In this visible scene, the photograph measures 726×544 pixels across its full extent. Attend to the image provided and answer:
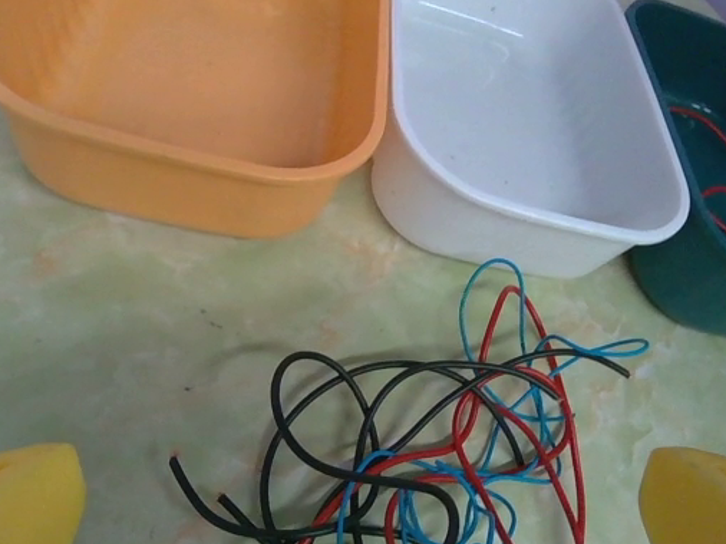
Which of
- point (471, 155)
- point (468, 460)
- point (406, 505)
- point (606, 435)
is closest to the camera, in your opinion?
point (406, 505)

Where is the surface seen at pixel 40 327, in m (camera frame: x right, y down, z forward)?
(-0.125, 0.022, 0.216)

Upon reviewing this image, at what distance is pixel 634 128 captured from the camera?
0.327m

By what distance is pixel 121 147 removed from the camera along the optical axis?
0.633 feet

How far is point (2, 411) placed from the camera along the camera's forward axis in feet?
0.648

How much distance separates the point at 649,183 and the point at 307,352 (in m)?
0.208

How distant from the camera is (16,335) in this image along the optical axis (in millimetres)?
212

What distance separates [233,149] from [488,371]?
0.541 ft

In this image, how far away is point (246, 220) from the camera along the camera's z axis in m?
0.241

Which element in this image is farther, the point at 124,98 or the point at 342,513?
the point at 124,98

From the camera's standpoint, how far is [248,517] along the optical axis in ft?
0.681

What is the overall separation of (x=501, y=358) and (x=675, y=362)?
0.113m

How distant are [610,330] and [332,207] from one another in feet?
0.550

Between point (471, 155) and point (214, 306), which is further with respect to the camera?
point (471, 155)

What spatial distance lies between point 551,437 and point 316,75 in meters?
0.235

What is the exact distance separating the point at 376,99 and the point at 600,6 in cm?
22.9

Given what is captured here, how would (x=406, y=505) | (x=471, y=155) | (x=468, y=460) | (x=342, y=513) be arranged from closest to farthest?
(x=342, y=513) < (x=406, y=505) < (x=468, y=460) < (x=471, y=155)

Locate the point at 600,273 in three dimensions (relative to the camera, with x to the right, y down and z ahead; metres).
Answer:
(0.140, 0.001, 0.333)

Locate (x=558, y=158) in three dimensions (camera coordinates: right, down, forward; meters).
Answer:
(0.128, -0.074, 0.368)

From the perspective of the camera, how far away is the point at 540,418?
0.265 m

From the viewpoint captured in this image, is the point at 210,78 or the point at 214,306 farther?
the point at 210,78

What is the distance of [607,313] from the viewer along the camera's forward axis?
318 millimetres

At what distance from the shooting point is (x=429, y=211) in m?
0.263
